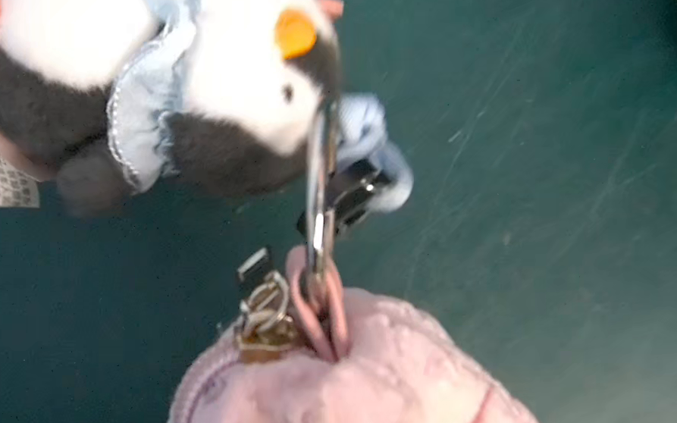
Operator: Ranking the plush penguin decoration near <139, 54> and the point at <587, 235> by distance from the camera, which comes out farther?
Robot: The point at <587, 235> is further.
Operator: I want to know how far the plush penguin decoration near <139, 54> is from the point at <587, 235>.
Robot: About 15.4 centimeters, straight-line.
Operator: I want to know how far the point at <653, 108> is from the camera.
Robot: Roughly 19.9 centimeters.
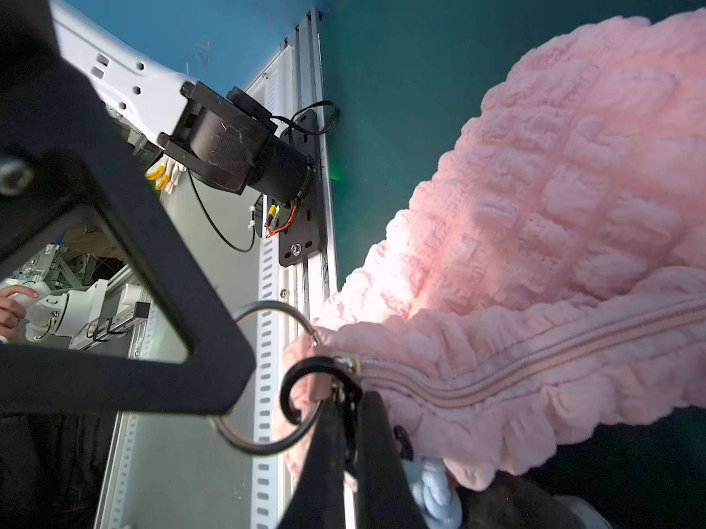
Operator: Ranking the point at <591, 245> and the clasp near <283, 389> by distance from the camera, which comes out farther?
Robot: The point at <591, 245> is further.
Operator: I want to know how far the clasp near <283, 389> is from the point at <136, 188>.
Robot: About 6.9 centimeters, straight-line.
Operator: I want to know how far the point at <136, 188> is from the camera.
Robot: Roughly 6.2 centimeters.
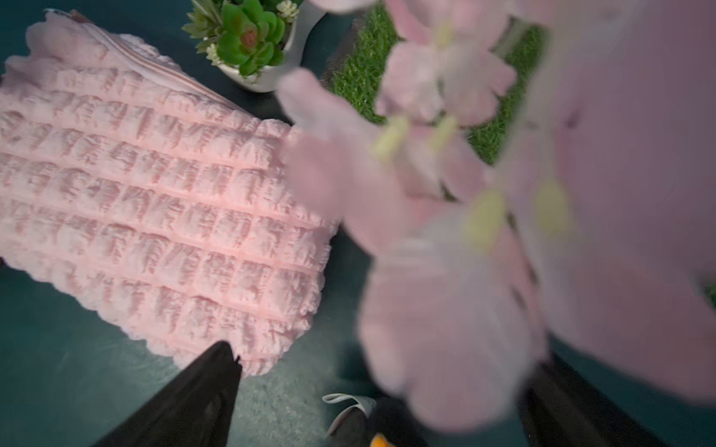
Operator: Ranking the penguin near <368, 437> and the point at <33, 94> by distance from the camera, which comes out farther?
Robot: The point at <33, 94> is further.
Operator: I want to know how far the point at <205, 160> is from the penguin near <368, 437>.
Robot: About 19.5 centimeters, straight-line.
Operator: I want to know how far the point at <205, 160> is from the camera.
Robot: Roughly 19.5 centimeters.
